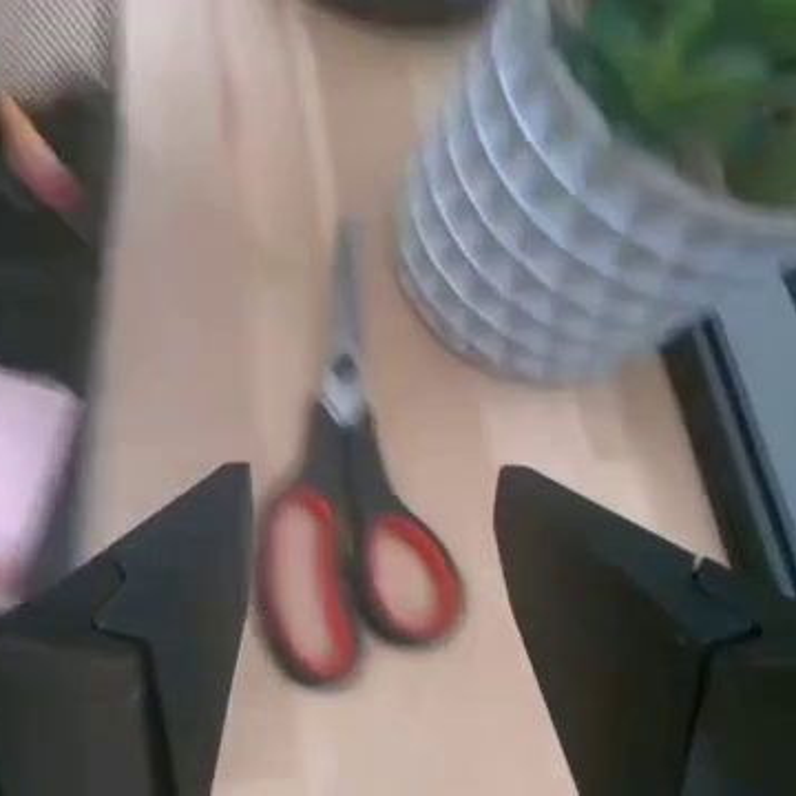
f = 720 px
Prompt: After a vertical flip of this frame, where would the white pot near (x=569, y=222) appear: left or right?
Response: right

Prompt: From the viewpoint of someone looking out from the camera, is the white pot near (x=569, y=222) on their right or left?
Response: right

